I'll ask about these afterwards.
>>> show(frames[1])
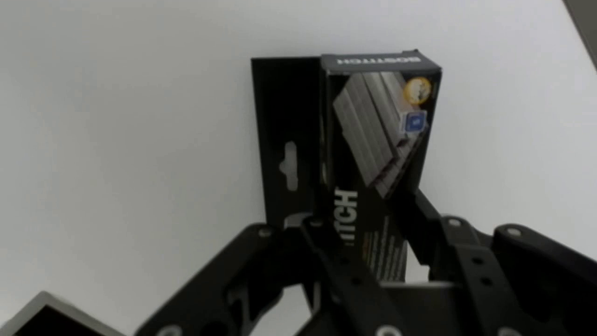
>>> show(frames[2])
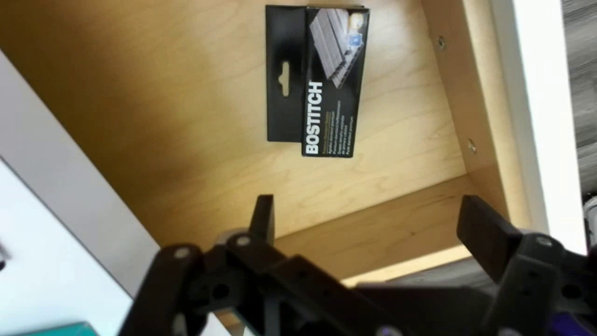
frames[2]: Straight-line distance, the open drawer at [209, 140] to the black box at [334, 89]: 125 millimeters.
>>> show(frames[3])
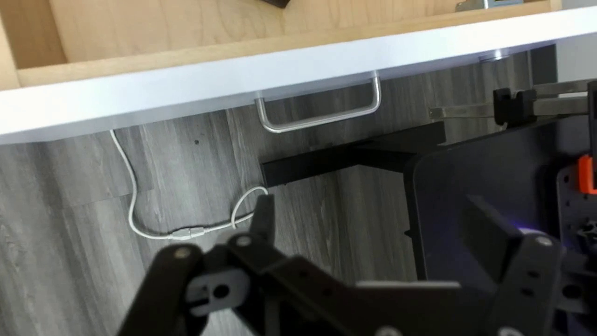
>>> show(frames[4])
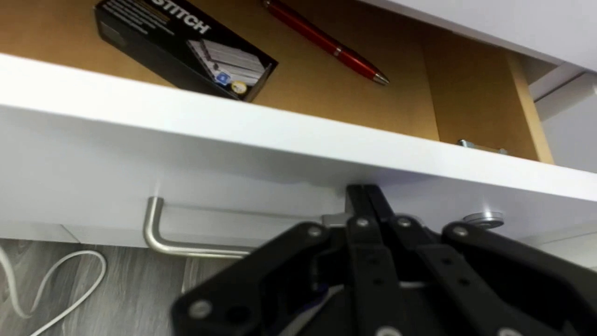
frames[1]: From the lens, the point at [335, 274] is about 91 millimeters away.
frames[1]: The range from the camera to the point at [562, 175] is 188 millimeters.
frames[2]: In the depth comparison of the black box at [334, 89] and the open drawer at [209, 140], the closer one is the black box.
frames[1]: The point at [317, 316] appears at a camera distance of 86 millimeters.
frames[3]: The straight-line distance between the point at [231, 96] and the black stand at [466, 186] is 240 millimeters.
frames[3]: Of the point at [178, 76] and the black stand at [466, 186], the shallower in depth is the point at [178, 76].
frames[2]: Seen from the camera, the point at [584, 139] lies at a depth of 1038 millimeters.
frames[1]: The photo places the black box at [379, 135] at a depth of 132 millimeters.
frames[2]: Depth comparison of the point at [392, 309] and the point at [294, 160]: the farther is the point at [294, 160].
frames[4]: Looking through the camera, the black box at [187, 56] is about 230 millimeters away.
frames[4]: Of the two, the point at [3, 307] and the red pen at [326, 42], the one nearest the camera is the red pen at [326, 42].
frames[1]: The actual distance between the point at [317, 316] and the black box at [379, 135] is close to 73 millimeters.
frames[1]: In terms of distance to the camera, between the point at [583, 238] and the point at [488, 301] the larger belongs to the point at [583, 238].
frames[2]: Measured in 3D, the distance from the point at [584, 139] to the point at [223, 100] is 1190 millimeters.
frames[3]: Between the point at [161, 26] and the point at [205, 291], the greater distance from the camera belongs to the point at [161, 26].
